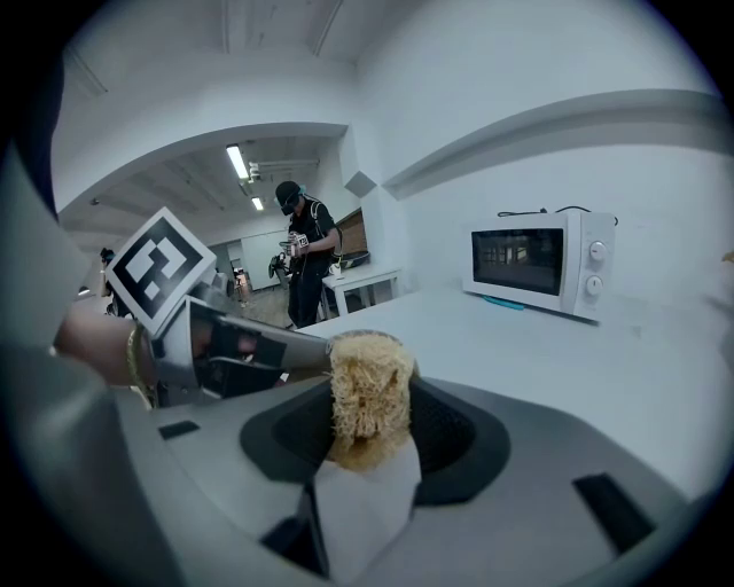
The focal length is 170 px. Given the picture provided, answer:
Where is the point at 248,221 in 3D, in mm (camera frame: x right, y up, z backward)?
(-3557, 1991, -4127)

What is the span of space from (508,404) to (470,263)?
1.818 ft

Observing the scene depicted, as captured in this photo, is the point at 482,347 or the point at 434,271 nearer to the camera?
the point at 482,347

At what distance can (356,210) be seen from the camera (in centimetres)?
206.4

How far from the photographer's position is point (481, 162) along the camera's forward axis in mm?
737

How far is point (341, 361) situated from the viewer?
93 millimetres

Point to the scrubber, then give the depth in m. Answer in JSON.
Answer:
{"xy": [371, 385], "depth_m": 0.090}

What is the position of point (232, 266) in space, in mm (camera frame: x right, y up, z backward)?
(-4099, 729, -4213)

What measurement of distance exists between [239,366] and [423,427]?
0.138 meters

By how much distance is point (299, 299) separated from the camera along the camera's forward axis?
1.388 metres

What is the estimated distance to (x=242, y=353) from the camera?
109 millimetres

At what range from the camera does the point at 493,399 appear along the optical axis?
0.202 ft

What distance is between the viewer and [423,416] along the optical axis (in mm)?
84

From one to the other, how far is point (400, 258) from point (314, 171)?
3.195 m

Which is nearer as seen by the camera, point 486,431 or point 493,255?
point 486,431

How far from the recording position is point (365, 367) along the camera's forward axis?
91 mm

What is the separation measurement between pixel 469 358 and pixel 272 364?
0.310 m

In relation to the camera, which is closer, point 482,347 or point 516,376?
point 516,376
